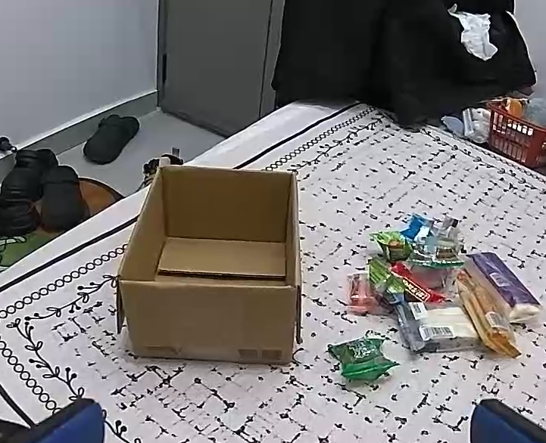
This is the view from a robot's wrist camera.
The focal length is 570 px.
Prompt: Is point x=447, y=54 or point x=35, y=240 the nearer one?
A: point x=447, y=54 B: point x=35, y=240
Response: A: point x=447, y=54

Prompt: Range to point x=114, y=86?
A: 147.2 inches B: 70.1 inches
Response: B: 70.1 inches

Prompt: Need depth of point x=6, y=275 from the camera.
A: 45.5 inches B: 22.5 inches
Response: B: 22.5 inches

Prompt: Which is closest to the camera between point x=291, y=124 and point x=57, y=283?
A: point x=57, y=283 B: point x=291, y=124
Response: A: point x=57, y=283

